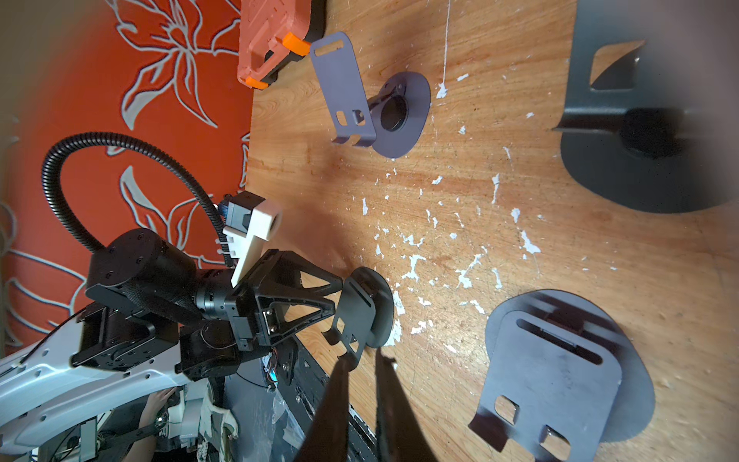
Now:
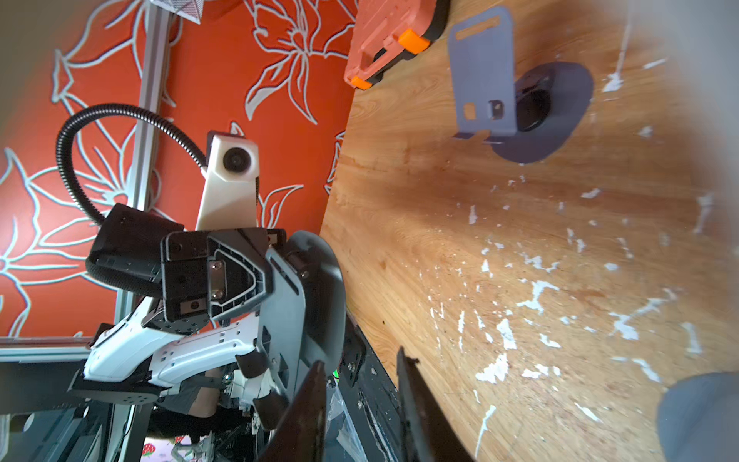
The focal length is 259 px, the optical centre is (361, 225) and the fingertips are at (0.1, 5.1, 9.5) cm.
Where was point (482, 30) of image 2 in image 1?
[334, 50]
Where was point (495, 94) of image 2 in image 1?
[355, 104]
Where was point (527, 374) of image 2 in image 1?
[414, 331]
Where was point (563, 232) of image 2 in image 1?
[424, 213]
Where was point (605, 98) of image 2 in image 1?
[438, 103]
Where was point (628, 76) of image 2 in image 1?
[449, 86]
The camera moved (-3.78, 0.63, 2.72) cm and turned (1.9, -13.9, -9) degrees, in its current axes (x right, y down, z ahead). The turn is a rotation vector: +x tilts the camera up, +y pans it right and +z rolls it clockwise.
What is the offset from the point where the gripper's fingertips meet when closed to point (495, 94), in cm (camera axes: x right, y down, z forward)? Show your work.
In image 1: (355, 104)
Lens distortion: small
Corrected for the turn = (355, 104) rotated by (-1.9, 13.9, 9) degrees = (437, 116)
Disparity in x = 437 - 495 = -58 px
Pixels from centre = 437 - 361 = 76 px
Depth = (focal length · move right - pixels from centre · move ahead) / disparity = (259 · (-3.78) - 76 · 2.72) / (-58) = (-979.02 - 206.72) / (-58) = -1185.74 / (-58) = 20.4 cm
Right of the camera ≈ 10.5 cm
Down from the camera ≈ -9.7 cm
Offset = (right, down, depth) - fingertips = (10.5, -9.7, 20.4) - (0.1, 5.1, 9.5) = (10.4, -14.8, 10.9) cm
Is that point where the fingertips would close? no
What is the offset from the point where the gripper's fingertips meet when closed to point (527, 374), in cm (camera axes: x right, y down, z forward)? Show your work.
In image 1: (414, 331)
Lens distortion: small
Corrected for the turn = (414, 331) rotated by (-1.9, 13.9, 9) degrees = (465, 363)
Disparity in x = 465 - 527 = -62 px
Pixels from centre = 465 - 361 = 104 px
Depth = (focal length · move right - pixels from centre · move ahead) / disparity = (259 · (-3.78) - 104 · 2.72) / (-62) = (-979.02 - 282.88) / (-62) = -1261.9 / (-62) = 20.4 cm
Right of the camera ≈ 13.2 cm
Down from the camera ≈ 11.0 cm
Offset = (right, down, depth) - fingertips = (13.2, 11.0, 20.4) - (0.1, 5.1, 9.5) = (13.1, 5.9, 10.9) cm
Is that point where the fingertips would close? no
